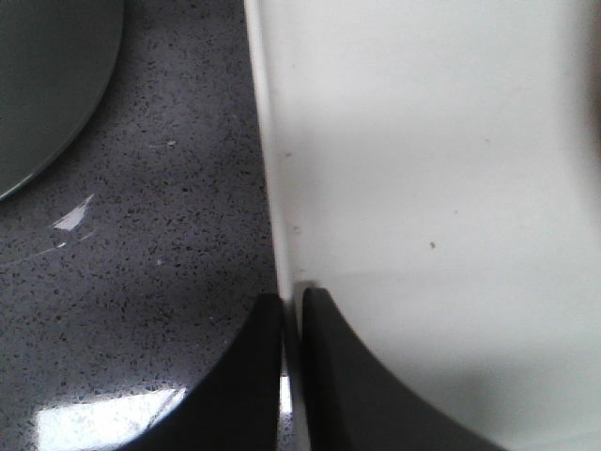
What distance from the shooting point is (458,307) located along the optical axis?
0.14m

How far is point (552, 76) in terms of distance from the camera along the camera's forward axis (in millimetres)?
154

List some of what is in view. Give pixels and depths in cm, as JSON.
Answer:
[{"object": "tray", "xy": [423, 168], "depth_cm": 14.7}]

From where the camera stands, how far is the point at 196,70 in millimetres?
280

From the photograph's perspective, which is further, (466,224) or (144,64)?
(144,64)

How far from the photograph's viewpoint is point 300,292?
14.0cm

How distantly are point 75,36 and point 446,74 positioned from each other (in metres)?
0.21

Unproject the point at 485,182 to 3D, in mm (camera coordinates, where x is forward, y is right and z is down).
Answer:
(148, 61, -7)

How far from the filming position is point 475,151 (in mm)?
148

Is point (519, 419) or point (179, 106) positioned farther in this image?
point (179, 106)

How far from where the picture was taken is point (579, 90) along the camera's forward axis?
15.7 cm

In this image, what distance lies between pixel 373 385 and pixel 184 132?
0.22 m

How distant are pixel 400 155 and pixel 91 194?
0.18m

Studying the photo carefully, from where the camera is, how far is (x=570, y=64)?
0.16 metres

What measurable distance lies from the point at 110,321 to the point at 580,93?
0.758ft

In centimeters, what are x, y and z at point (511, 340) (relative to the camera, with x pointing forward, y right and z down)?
(14.5, 6.8, 4.2)

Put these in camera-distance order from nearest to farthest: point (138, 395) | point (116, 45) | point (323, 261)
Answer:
point (323, 261)
point (138, 395)
point (116, 45)

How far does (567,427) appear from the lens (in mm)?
145
